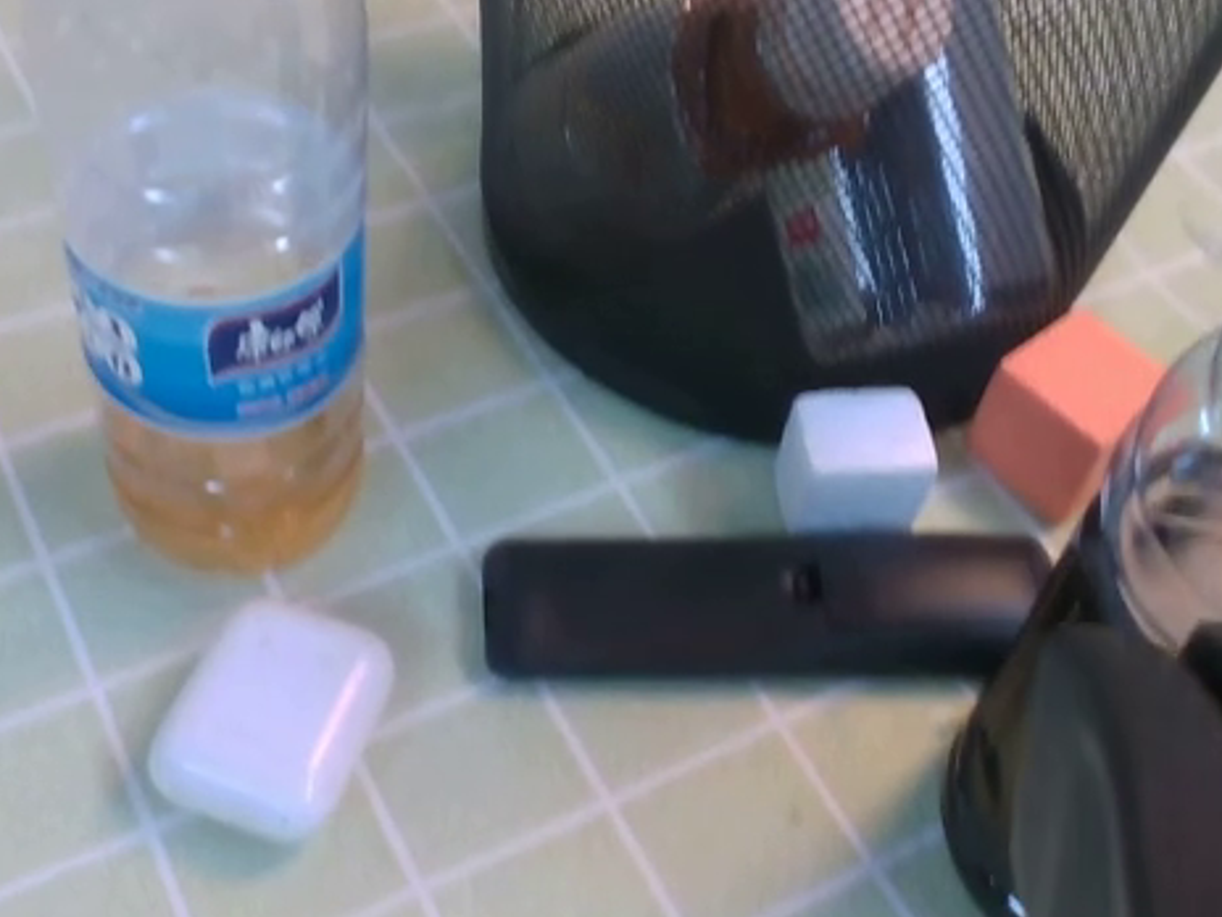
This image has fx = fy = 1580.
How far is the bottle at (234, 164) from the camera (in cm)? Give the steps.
Physical span ≈ 5.8 cm
Endpoints: (59, 164), (362, 164)
Span in the image = 362 - 59 = 303 px
Depth = focal length · physical span / span in the image = 1580 · 5.8 / 303 = 30.2 cm
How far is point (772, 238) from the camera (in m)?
0.405
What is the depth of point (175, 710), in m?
0.361
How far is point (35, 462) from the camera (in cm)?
42.0
